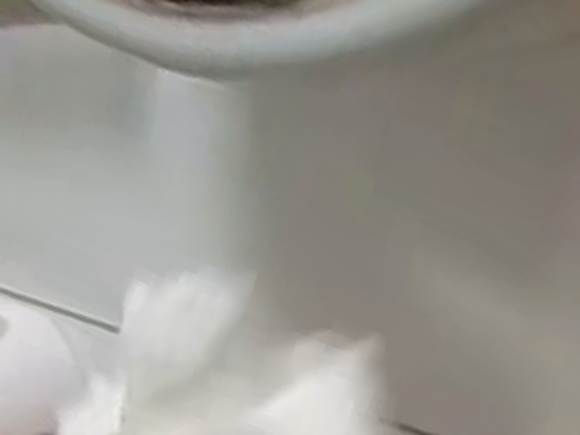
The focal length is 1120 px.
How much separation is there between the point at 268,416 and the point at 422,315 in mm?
132

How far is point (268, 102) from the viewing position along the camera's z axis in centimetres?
36.6

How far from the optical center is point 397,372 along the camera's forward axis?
33.0 centimetres

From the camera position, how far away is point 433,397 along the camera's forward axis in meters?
0.329

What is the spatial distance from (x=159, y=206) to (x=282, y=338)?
6.2cm

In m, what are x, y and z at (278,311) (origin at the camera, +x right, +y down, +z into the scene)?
(-0.004, 0.032, 0.382)

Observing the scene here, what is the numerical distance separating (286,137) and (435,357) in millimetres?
90

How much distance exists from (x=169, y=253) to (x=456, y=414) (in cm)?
12.4

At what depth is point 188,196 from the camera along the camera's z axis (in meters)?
0.390

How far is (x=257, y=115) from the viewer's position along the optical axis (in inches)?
14.51

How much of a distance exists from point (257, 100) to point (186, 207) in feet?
0.163

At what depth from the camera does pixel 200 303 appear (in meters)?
0.227

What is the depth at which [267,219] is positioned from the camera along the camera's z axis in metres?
0.377

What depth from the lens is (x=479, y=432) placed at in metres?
0.326

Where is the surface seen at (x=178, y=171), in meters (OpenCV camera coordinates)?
(-0.038, -0.016, 0.387)

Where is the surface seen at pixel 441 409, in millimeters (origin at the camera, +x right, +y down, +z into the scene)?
(44, 56, 328)

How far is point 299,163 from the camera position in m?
0.371
